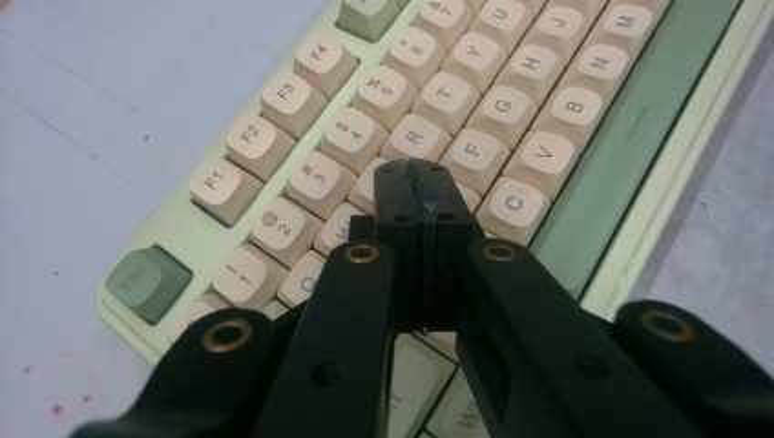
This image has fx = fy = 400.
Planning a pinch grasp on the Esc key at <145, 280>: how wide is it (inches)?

0.8 inches

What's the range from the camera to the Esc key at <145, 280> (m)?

The depth is 0.119 meters.

